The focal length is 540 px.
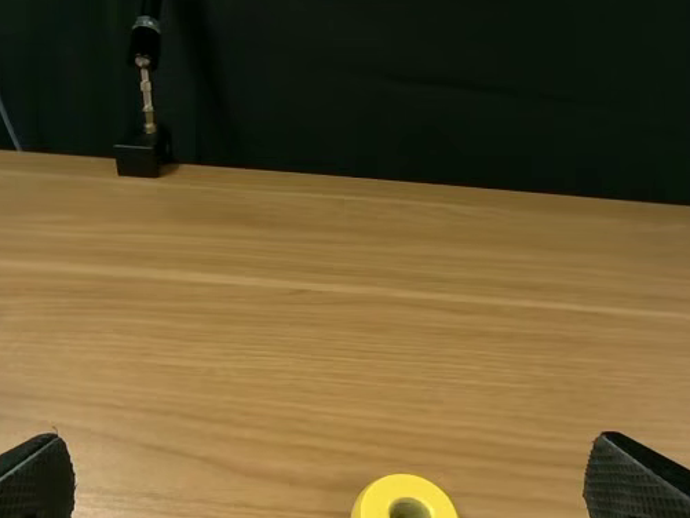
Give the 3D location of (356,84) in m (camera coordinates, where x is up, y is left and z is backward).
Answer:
(0.217, -0.013, -0.668)

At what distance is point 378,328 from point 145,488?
0.607ft

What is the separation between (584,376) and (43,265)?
16.03 inches

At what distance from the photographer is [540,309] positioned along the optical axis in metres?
0.418

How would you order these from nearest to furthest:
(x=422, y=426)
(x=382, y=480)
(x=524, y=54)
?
1. (x=382, y=480)
2. (x=422, y=426)
3. (x=524, y=54)

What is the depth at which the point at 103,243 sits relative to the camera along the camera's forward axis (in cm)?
45.0

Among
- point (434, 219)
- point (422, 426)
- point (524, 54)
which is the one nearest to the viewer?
point (422, 426)

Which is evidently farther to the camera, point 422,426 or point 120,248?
point 120,248

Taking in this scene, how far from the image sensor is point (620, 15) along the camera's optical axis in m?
0.607

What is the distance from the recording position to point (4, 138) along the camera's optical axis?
728mm

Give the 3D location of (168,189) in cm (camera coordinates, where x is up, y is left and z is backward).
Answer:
(7.3, 18.4, -55.2)

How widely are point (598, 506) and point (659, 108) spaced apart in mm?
686

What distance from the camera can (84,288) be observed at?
0.392m

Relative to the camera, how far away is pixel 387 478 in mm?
249

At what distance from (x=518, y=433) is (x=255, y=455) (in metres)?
0.149

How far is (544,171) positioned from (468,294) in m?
0.341

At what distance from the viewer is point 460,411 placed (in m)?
0.318

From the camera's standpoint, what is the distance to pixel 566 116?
662 millimetres

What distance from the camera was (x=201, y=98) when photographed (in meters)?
0.691

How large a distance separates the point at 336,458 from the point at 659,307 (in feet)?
1.006

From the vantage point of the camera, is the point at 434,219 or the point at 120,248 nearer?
the point at 120,248

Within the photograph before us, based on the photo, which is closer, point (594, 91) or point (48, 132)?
point (594, 91)

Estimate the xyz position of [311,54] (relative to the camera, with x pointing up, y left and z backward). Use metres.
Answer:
(0.251, 0.041, -0.657)
